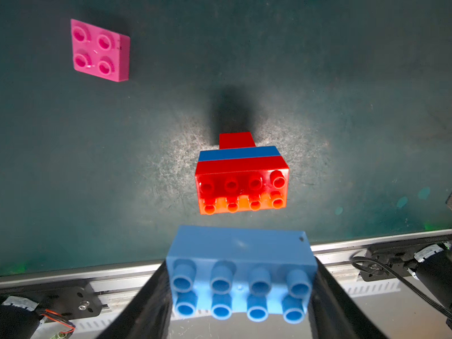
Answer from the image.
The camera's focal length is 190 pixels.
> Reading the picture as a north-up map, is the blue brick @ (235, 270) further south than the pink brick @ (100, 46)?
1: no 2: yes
2
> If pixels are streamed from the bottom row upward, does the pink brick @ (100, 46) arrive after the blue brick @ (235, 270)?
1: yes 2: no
1
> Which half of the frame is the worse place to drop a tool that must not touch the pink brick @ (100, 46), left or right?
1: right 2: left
2
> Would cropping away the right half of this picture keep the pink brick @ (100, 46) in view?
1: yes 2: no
1
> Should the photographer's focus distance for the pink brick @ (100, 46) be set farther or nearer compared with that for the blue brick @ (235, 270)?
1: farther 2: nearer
1
